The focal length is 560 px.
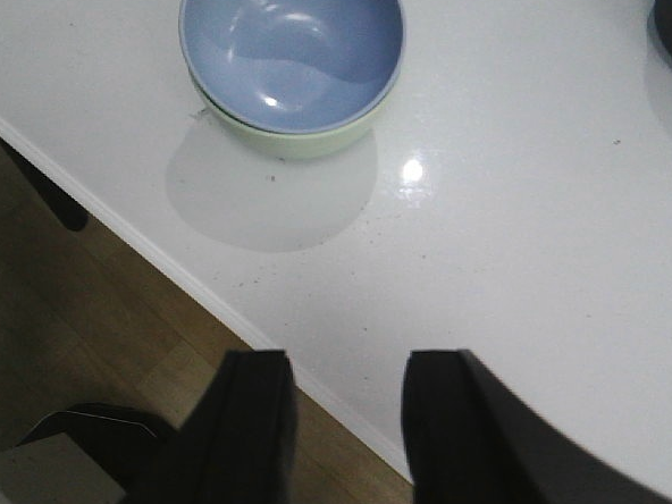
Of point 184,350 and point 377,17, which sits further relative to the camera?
point 184,350

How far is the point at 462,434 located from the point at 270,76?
33.8 cm

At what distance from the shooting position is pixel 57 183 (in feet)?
1.226

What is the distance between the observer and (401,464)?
12.11 inches

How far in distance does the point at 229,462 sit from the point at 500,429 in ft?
0.131

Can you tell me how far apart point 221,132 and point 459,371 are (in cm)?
32.3

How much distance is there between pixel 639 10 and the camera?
0.452 meters

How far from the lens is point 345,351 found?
331mm

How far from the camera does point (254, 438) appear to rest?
3.37 inches

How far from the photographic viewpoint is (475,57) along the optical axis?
16.79 inches

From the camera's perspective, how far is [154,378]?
111.0 cm

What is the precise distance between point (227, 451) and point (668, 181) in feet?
1.298

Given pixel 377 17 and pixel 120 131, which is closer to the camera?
pixel 377 17

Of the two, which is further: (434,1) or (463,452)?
(434,1)

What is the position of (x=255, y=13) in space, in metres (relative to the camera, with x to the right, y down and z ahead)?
(-0.054, -0.161, 0.377)

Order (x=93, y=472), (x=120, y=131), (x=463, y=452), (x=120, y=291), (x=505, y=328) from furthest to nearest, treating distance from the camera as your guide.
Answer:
(x=120, y=291) → (x=93, y=472) → (x=120, y=131) → (x=505, y=328) → (x=463, y=452)

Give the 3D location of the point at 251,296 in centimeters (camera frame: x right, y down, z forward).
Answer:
(-5.2, 2.7, 34.3)

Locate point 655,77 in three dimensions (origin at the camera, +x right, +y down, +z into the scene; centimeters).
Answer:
(24.1, -13.1, 42.3)

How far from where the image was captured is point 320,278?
0.349m

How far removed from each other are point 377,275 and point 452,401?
255mm

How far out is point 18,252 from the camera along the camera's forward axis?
3.974 ft

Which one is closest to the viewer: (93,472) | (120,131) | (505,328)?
(505,328)

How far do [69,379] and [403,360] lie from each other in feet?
3.198
